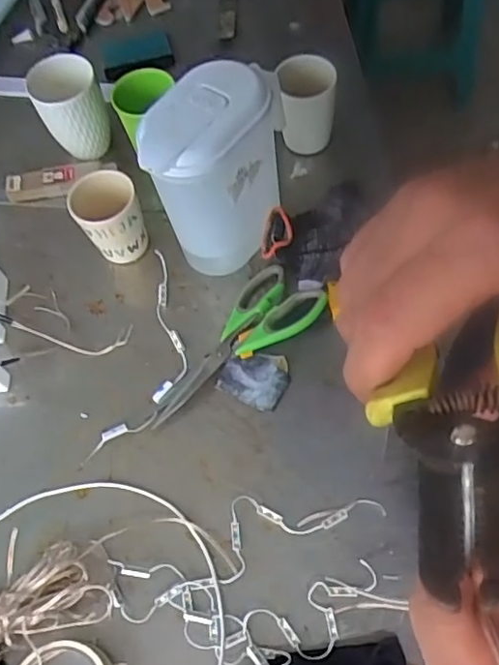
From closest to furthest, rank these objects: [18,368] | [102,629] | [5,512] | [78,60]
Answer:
[102,629] < [5,512] < [18,368] < [78,60]

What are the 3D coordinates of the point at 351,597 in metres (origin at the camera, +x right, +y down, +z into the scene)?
(0.091, 0.238, 0.514)

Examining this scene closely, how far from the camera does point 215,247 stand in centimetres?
65.7

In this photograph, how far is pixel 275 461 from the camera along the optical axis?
58.5 centimetres

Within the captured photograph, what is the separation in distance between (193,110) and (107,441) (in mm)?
328

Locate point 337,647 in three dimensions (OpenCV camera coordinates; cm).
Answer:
(7.7, 27.4, 49.5)

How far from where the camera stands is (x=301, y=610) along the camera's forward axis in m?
0.514

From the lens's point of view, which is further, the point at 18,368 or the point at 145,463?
the point at 18,368

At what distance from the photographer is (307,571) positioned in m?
0.530

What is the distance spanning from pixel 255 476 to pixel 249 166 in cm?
29.9

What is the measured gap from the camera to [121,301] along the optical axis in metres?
0.703

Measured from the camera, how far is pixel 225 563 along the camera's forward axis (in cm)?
54.4

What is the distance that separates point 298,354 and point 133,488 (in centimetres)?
21.6

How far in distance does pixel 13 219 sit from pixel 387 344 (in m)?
0.708

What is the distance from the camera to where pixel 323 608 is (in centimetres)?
51.3

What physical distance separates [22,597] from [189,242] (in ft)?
1.241

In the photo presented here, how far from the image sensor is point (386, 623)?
50.1 cm

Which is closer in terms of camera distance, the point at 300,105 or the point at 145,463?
the point at 145,463

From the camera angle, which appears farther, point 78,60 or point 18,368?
point 78,60

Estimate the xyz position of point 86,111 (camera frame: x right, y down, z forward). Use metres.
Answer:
(-0.188, -0.253, 0.737)

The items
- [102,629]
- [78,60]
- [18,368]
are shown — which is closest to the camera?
[102,629]

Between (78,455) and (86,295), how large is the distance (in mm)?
198

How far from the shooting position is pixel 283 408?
615 mm
